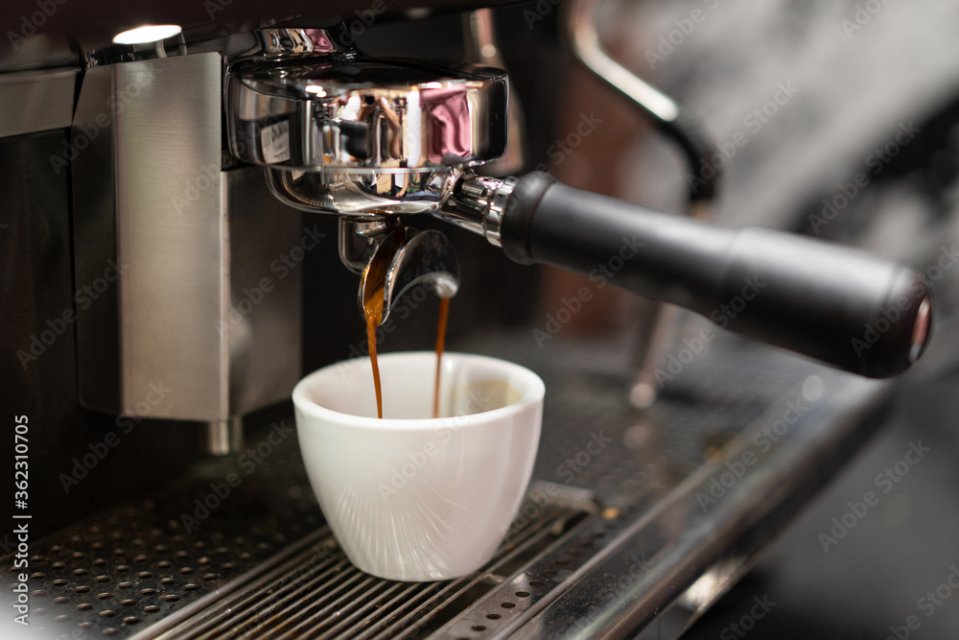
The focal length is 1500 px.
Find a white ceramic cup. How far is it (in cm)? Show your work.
Location: (420, 459)
Opposite edges: (311, 476), (537, 439)
Apparent span = √((537 − 311)² + (476 − 439)²) = 229 px
Real span ≈ 6.2 cm
Distance = focal length × real span ÷ apparent span = 1500 × 6.2 ÷ 229 = 40.6 cm
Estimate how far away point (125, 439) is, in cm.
45.6
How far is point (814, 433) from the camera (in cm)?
52.7
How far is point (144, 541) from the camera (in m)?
0.433
